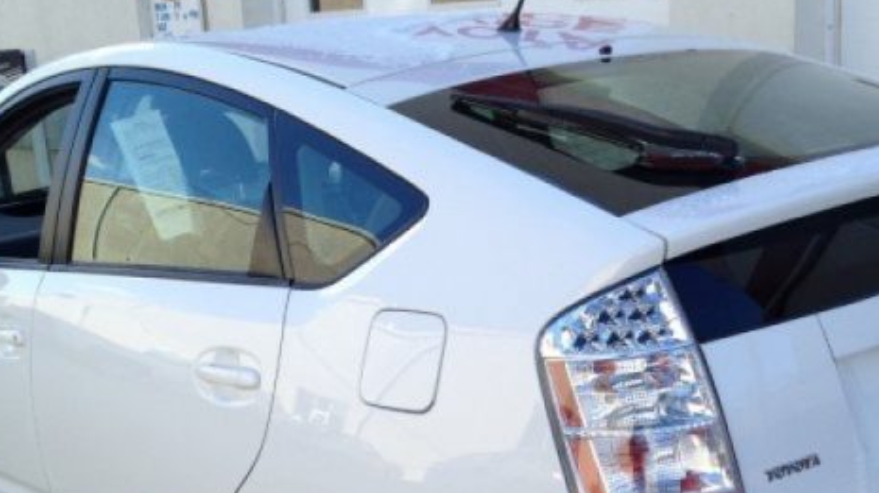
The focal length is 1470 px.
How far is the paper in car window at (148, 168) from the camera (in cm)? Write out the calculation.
Opposite edges: (134, 109), (185, 235)
Real span ≈ 32.2 cm
Apparent span = √((185 − 134)² + (235 − 109)²) = 136 px
Depth = focal length × real span / apparent span = 1470 × 32.2 / 136 = 348.0 cm
